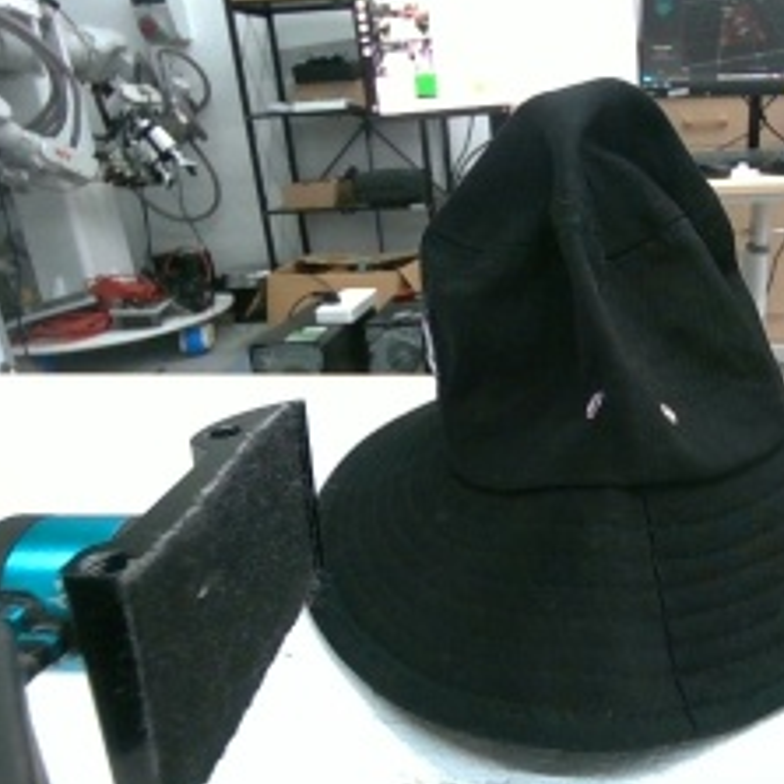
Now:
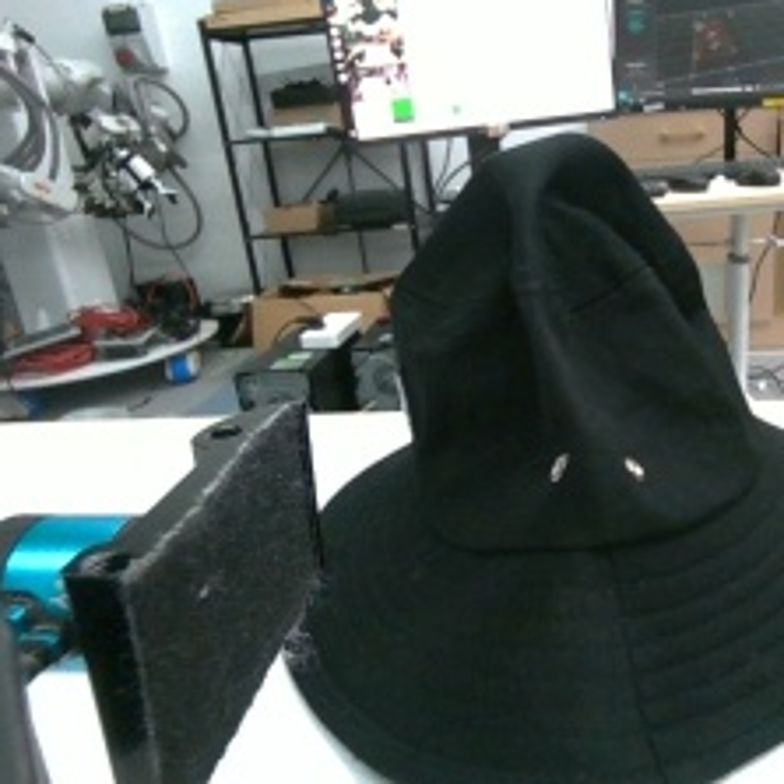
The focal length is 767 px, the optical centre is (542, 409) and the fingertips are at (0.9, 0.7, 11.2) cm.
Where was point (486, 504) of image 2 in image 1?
[516, 446]
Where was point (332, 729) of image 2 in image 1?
[353, 667]
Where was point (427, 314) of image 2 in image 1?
[458, 258]
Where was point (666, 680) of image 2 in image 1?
[695, 624]
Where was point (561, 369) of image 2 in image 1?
[599, 306]
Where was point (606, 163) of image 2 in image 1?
[646, 111]
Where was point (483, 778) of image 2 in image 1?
[508, 712]
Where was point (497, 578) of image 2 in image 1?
[525, 517]
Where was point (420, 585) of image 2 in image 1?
[445, 527]
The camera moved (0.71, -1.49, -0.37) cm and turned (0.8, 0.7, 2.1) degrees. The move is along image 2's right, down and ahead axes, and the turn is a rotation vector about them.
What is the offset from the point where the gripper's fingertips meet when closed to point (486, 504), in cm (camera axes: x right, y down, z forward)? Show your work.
Match in image 1: (516, 446)
Lens distortion: small
With the camera's turn undone = (516, 446) rotated by (-0.8, -0.7, -2.1) degrees = (508, 458)
Parallax in y = 458 - 504 = -46 px
Pixels from centre = 458 - 409 = 49 px
Depth = (focal length × move down - pixels from centre × move ahead) / parallax = (767 × (-1.49) - 49 × (-0.37)) / (-46) = (-1142.83 - (-18.13)) / (-46) = -1124.7 / (-46) = 24.4 cm
Right of the camera = (x - centre x) × depth / focal length = (486 - 542) × 24.4 / 767 = -1.8 cm
Down from the camera = (y - centre y) × depth / focal length = (504 - 409) × 24.4 / 767 = 3.0 cm
Offset = (right, down, depth) - fingertips = (-1.8, 3.0, 24.4) - (0.9, 0.7, 11.2) = (-2.7, 2.3, 13.2) cm
If I closed now, would that point be between the fingertips? no
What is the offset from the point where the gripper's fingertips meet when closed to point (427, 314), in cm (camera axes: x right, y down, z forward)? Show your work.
Match in image 1: (458, 258)
Lens distortion: small
With the camera's turn undone = (458, 258) rotated by (-0.8, -0.7, -2.1) degrees = (443, 272)
Parallax in y = 272 - 314 = -42 px
Pixels from centre = 272 - 409 = -137 px
Depth = (focal length × move down - pixels from centre × move ahead) / parallax = (767 × (-1.49) - (-137) × (-0.37)) / (-42) = (-1142.83 - 50.69) / (-42) = -1193.52 / (-42) = 28.4 cm
Right of the camera = (x - centre x) × depth / focal length = (427 - 542) × 28.4 / 767 = -4.3 cm
Down from the camera = (y - centre y) × depth / focal length = (314 - 409) × 28.4 / 767 = -3.5 cm
Offset = (right, down, depth) - fingertips = (-4.3, -3.5, 28.4) - (0.9, 0.7, 11.2) = (-5.2, -4.2, 17.2) cm
If I closed now, would that point be between the fingertips? no
